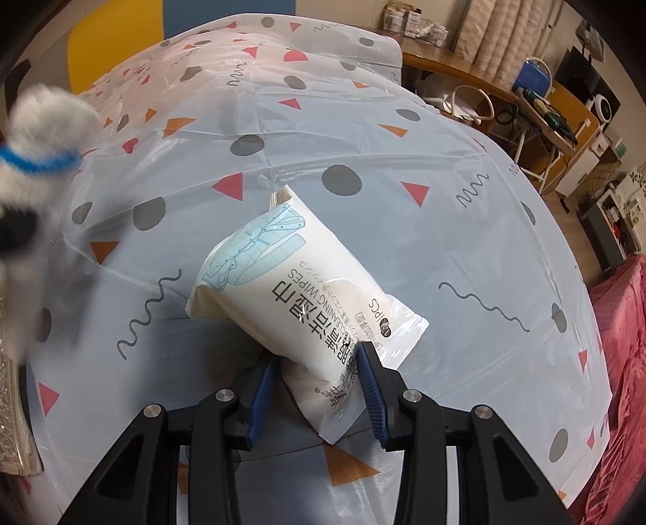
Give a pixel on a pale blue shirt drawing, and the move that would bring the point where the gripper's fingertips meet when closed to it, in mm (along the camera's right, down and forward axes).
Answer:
(259,248), offset (-26, -51, -25)

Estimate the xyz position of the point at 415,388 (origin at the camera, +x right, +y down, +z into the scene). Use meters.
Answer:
(0.056, 0.061, 0.124)

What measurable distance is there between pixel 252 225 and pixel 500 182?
269 millimetres

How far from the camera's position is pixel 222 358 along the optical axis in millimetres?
125

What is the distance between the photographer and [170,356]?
12.2 centimetres

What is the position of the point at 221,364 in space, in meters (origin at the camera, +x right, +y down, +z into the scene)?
(-0.052, 0.045, 0.124)

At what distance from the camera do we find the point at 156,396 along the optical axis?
0.110m

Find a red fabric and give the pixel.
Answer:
[621,343]

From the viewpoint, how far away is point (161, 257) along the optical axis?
0.145 metres

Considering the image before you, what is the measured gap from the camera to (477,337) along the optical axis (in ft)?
0.455

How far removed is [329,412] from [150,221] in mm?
179

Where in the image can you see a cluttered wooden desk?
[464,68]

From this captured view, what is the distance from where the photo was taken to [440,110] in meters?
0.531

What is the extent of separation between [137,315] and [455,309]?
0.682 feet

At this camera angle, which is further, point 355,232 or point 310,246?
point 355,232

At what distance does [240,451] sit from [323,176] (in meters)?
0.194

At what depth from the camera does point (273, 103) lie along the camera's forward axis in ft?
0.710

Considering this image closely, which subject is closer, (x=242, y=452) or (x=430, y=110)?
(x=242, y=452)

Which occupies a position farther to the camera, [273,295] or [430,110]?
[430,110]

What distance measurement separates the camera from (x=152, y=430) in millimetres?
55
